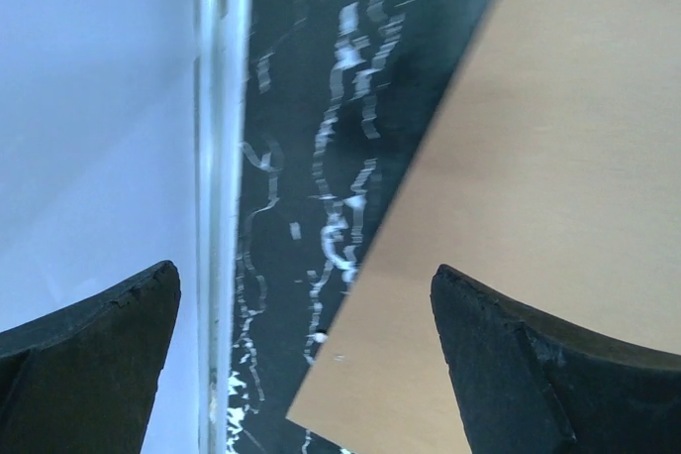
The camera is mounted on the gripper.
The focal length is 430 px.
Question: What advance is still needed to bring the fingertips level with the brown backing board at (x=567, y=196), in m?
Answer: 0.046

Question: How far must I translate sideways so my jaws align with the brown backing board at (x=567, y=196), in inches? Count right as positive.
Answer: +4.6

